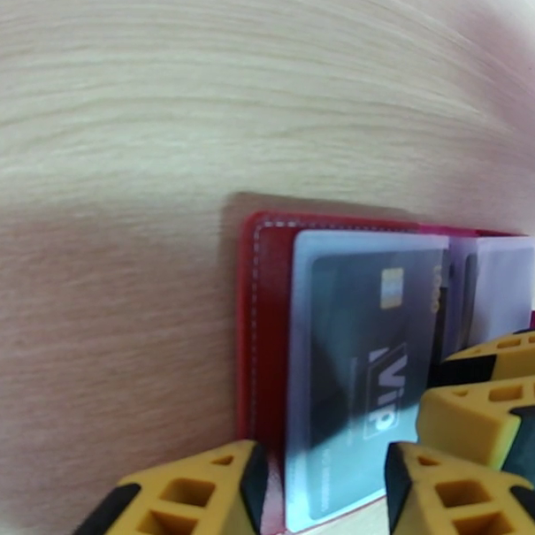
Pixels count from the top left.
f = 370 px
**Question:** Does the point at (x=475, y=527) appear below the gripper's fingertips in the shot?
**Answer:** yep

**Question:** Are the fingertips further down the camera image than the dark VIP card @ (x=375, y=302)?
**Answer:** yep

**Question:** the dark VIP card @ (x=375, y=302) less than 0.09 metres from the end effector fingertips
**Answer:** yep

